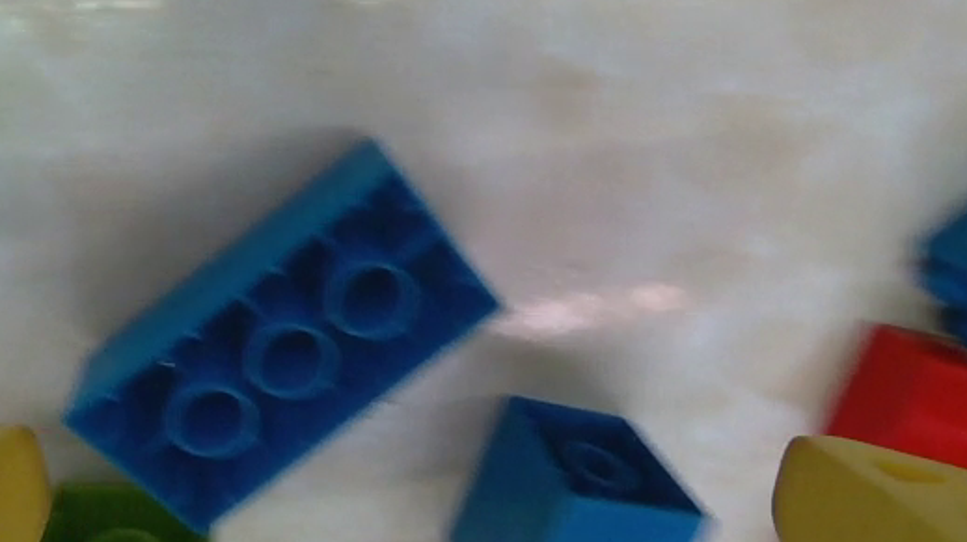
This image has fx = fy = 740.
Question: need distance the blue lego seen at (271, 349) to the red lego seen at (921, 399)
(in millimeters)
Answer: 141 millimetres.

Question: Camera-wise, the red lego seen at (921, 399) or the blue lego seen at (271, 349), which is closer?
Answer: The blue lego.

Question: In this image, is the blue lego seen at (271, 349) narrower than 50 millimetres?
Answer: Yep.

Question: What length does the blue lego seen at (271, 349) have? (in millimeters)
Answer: 64 millimetres.

